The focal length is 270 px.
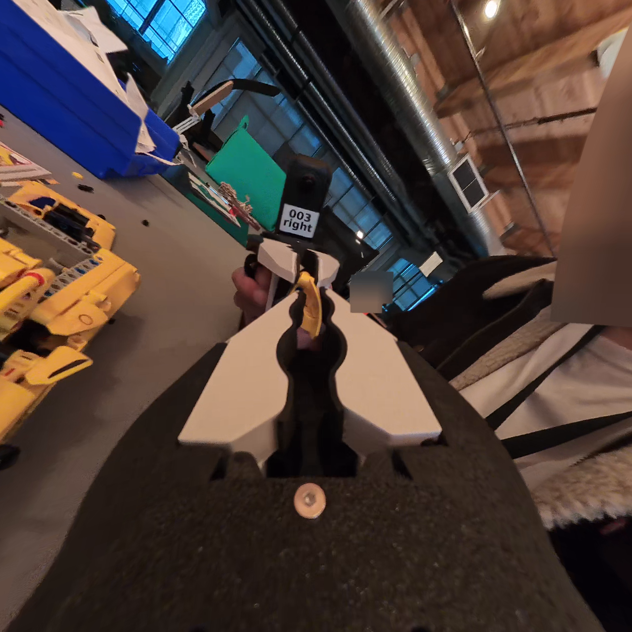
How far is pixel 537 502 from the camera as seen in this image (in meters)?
0.163

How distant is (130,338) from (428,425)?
0.222m

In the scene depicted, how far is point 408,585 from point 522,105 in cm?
439.4

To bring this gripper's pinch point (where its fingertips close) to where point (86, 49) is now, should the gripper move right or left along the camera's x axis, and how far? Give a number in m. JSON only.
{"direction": "left", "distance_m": 0.309}

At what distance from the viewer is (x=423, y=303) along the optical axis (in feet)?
1.387

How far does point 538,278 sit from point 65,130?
60.2 centimetres

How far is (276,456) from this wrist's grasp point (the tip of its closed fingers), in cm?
13.1

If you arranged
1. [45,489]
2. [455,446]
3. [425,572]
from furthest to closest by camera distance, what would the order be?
[45,489] > [455,446] > [425,572]

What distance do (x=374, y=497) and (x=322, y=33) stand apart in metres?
5.675

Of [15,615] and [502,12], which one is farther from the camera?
[502,12]

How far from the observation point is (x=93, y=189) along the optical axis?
1.059 ft

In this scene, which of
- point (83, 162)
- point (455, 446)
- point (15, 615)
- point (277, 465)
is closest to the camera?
point (455, 446)

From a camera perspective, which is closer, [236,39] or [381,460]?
[381,460]

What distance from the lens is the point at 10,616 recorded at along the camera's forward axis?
0.286ft

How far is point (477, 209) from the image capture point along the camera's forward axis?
3.723m

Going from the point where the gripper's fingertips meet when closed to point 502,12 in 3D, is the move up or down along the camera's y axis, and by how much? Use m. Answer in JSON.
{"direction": "up", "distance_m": 2.767}

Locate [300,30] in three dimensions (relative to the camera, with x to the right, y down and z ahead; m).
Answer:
(-0.234, -4.287, 3.976)

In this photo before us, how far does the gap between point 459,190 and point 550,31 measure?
145.7cm

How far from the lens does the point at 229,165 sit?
1.212m

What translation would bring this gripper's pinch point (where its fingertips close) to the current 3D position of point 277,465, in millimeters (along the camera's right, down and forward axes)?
(-28, 123, 40)

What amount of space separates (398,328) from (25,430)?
1.283 ft

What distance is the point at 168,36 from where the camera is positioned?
469.5cm

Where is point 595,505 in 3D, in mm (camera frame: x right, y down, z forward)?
(150, 102, 142)

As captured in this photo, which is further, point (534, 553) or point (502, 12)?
point (502, 12)

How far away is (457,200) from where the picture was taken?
148.63 inches

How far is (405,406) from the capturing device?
7.2cm

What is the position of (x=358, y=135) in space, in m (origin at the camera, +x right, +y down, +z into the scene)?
(0.786, -3.354, 4.926)
